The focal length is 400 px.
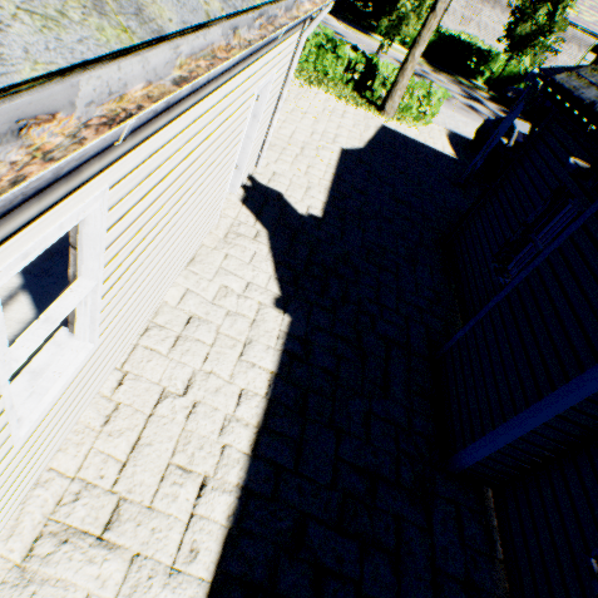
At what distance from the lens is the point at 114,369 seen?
4275 millimetres

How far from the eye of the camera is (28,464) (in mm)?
2901

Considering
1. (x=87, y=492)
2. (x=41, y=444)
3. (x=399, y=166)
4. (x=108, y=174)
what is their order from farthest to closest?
(x=399, y=166)
(x=87, y=492)
(x=41, y=444)
(x=108, y=174)

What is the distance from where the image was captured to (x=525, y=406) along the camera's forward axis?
449cm

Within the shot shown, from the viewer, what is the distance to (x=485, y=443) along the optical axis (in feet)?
15.6

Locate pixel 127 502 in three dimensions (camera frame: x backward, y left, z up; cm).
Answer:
(-344, 156, -185)

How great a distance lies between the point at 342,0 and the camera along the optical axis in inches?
1292

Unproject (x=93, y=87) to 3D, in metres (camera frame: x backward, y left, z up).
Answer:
(-1.48, 0.79, 0.81)

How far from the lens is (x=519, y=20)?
82.6ft

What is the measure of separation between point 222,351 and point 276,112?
5.39m

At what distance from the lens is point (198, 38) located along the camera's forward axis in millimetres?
2342

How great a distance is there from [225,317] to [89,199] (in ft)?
11.1

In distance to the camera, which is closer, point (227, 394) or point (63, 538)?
point (63, 538)

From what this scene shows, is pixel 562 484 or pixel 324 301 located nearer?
pixel 562 484

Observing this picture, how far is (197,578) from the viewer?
328cm

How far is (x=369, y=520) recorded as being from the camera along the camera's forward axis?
429 cm

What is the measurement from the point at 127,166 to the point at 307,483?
356 cm

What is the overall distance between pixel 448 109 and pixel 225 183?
18.0 m

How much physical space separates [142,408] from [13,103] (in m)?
3.53

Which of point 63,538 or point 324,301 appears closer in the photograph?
point 63,538

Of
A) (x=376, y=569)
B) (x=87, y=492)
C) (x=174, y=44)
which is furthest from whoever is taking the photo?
(x=376, y=569)

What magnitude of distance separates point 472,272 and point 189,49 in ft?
23.5

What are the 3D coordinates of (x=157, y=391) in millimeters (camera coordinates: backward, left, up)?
(-4299, 1590, -1037)
